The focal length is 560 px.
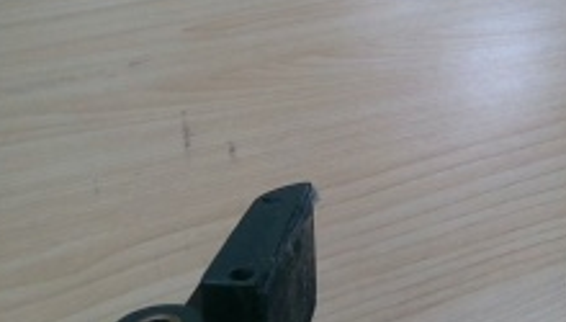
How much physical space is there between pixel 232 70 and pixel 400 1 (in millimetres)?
125

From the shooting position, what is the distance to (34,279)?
0.802 feet

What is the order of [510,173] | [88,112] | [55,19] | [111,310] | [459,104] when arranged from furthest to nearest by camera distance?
[55,19], [88,112], [459,104], [510,173], [111,310]

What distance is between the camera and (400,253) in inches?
8.99

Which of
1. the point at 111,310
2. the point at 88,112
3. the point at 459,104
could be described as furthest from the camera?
the point at 88,112

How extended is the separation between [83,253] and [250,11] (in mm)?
197

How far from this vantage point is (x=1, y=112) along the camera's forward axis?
0.327 metres

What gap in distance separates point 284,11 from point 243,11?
27 millimetres

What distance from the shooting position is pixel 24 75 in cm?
35.0

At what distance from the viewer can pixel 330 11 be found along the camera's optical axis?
37.0 cm

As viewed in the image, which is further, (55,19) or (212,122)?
(55,19)

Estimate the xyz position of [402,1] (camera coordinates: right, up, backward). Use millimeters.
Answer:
(81, 107, -371)

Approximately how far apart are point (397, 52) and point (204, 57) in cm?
11.4

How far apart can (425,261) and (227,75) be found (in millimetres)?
165

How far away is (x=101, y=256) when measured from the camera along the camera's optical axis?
0.249 metres

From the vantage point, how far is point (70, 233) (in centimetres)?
26.0

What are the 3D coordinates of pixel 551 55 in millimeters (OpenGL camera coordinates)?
(160, 64, -313)

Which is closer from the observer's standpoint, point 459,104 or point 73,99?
point 459,104

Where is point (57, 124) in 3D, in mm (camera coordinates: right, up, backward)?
(-113, 18, -314)

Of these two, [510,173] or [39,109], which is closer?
[510,173]

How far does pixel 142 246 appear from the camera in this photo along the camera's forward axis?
24.9cm

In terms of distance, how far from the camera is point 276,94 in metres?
0.314

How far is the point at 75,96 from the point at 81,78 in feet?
0.053
